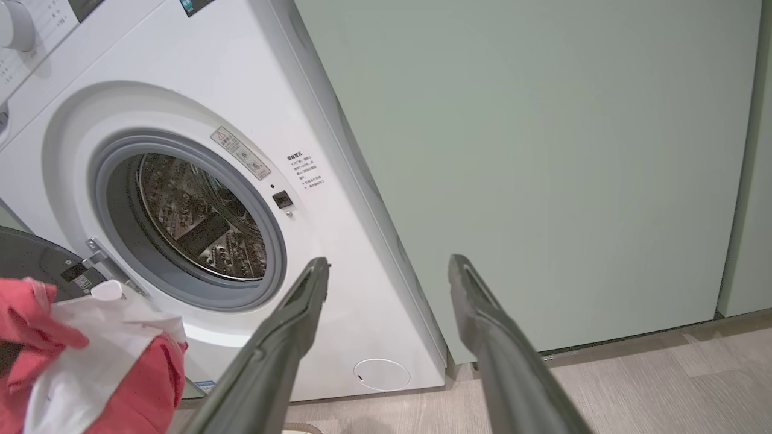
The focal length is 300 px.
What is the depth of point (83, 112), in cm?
37.9
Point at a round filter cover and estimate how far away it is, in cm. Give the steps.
Location: (381, 374)
Opposite edges: (354, 374), (409, 374)
Apparent size = 409 - 354 = 55 px
True size ≈ 11.0 cm
Distance = focal length * true size / apparent size = 300 * 11.0 / 55 = 60.0 cm
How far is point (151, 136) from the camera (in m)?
0.385
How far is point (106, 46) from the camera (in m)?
0.324
